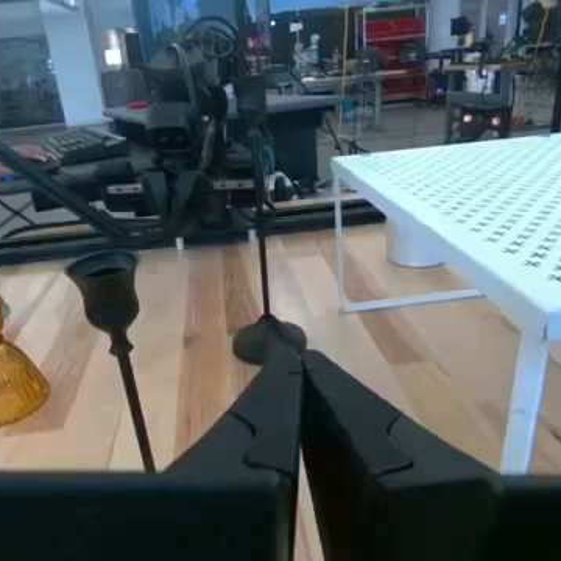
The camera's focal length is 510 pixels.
- With respect to the gripper, is the black holder seen at (103, 271) located on the left or on the right?
A: right B: left
- B
- how much further forward from the fingertips to the black holder seen at (103, 271)
A: 12.5 inches B: 4.2 inches C: 7.2 inches
- B
